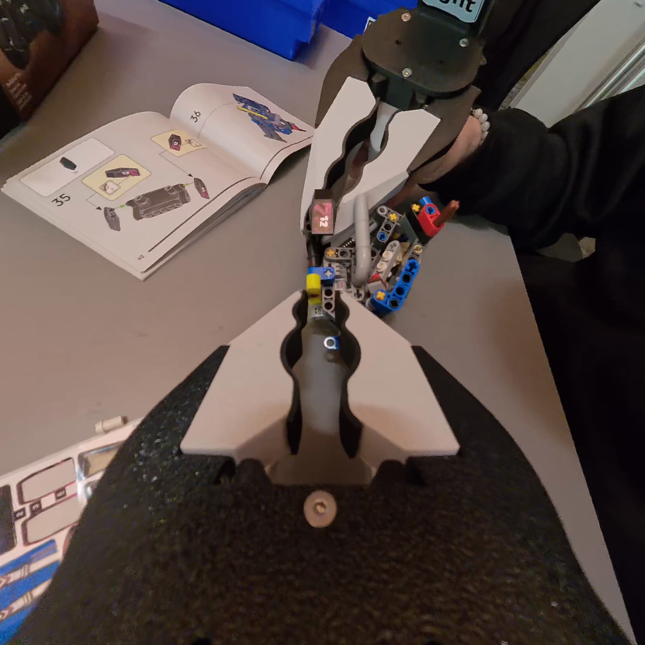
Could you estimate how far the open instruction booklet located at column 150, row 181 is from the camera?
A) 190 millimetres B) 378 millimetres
A) 190 millimetres

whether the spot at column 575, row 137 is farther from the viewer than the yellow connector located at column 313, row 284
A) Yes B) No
A) Yes

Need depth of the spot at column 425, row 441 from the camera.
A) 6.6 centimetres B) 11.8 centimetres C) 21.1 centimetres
A) 6.6 centimetres

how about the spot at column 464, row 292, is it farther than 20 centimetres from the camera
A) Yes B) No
A) Yes

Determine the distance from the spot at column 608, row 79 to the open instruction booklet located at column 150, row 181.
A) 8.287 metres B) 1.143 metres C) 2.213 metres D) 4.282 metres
D) 4.282 metres

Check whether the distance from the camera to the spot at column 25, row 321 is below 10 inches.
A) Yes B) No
A) Yes

